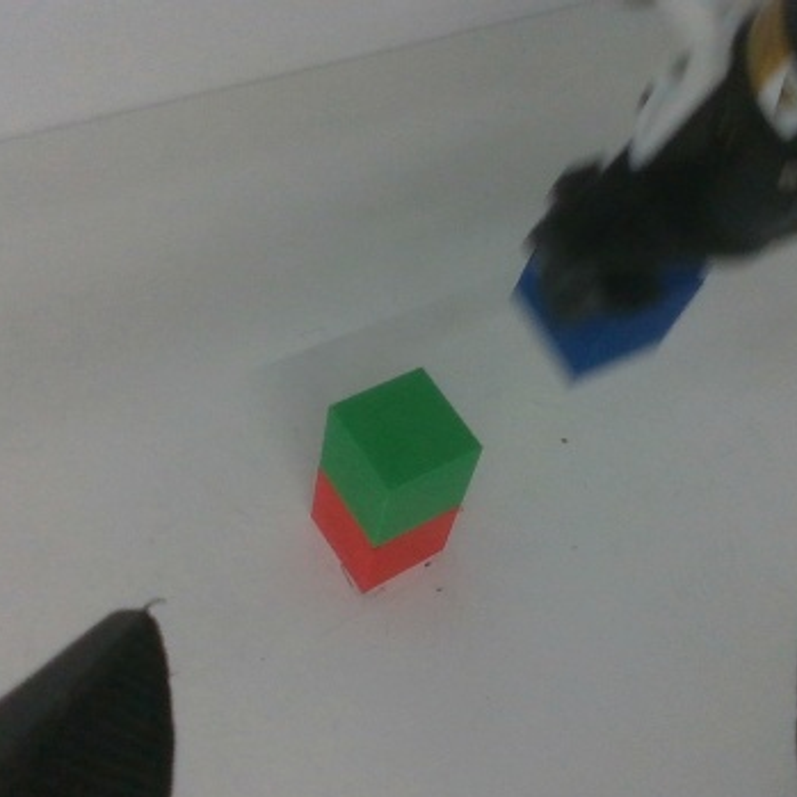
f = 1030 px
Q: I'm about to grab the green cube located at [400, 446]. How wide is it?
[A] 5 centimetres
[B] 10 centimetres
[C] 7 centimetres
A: [C]
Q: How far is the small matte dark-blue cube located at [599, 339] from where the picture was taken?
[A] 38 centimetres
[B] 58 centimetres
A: [A]
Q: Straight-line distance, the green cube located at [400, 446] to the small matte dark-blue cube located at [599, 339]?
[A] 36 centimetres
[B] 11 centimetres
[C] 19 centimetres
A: [B]
